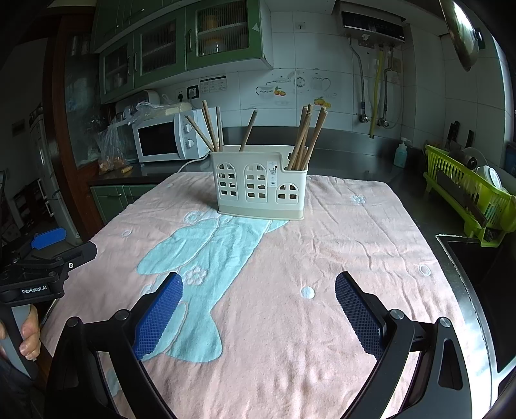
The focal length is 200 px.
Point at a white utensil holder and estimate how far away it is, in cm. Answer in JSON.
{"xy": [255, 187], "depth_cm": 38.8}
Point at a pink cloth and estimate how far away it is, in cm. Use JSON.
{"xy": [292, 358], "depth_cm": 18.0}
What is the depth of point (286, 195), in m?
0.387
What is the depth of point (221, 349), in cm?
19.3
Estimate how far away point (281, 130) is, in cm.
106.0
